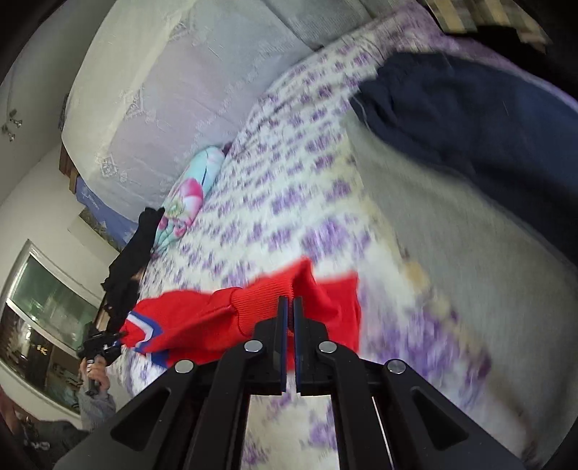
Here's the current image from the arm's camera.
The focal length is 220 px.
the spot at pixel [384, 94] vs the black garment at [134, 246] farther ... the black garment at [134, 246]
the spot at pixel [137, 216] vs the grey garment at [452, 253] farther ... the spot at pixel [137, 216]
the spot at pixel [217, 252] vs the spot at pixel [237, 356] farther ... the spot at pixel [217, 252]
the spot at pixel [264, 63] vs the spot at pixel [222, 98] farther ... the spot at pixel [222, 98]
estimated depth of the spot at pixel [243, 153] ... 755mm
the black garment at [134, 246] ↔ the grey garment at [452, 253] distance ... 1139mm
